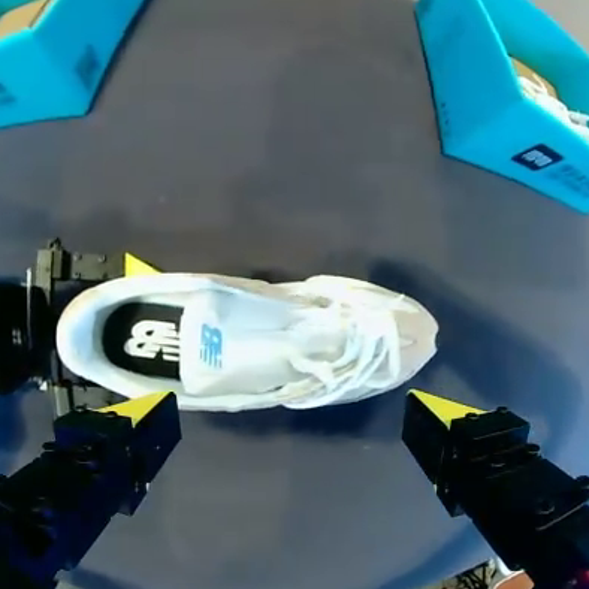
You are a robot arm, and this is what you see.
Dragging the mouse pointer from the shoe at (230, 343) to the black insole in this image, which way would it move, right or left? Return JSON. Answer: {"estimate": "left"}
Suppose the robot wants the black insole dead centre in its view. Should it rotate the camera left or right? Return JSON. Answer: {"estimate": "left"}
